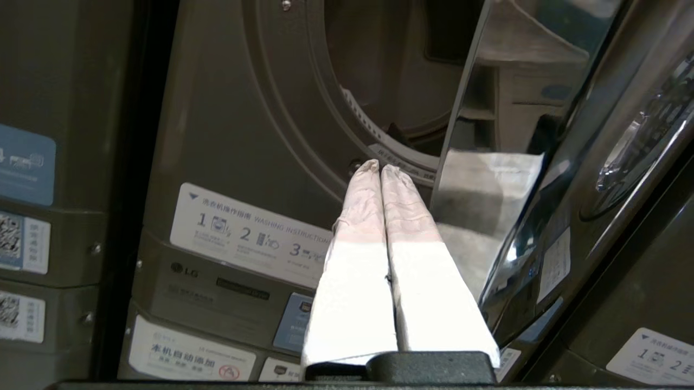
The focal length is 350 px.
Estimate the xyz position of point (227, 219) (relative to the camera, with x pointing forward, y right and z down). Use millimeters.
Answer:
(455, -155, 27)

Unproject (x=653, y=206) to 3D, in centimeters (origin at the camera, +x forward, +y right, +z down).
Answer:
(52.8, 45.5, 1.3)

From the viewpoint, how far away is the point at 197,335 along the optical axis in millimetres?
531

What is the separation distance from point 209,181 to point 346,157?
6.75 inches

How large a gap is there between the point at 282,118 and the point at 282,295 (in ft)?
0.806

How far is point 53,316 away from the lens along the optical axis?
1.726ft

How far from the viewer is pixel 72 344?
563 millimetres

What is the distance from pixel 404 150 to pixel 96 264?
18.64 inches

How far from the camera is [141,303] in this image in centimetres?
52.2

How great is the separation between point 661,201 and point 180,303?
2.348 feet

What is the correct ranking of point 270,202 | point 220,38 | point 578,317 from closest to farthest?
point 220,38
point 270,202
point 578,317

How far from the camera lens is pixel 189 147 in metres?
0.421

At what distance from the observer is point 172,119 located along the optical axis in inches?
16.26

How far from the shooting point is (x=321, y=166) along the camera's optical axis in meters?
0.449

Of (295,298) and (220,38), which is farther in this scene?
(295,298)

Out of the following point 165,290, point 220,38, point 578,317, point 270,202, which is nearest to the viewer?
point 220,38

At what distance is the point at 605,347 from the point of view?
0.574m

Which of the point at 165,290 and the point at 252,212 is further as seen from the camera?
the point at 165,290

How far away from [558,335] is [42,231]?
81.0 cm

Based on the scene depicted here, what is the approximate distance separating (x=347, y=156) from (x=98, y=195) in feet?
1.097

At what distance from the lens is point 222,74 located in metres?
0.394

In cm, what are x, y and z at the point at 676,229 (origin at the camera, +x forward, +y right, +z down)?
(50.6, 46.9, 4.6)

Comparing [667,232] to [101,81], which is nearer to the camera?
[101,81]
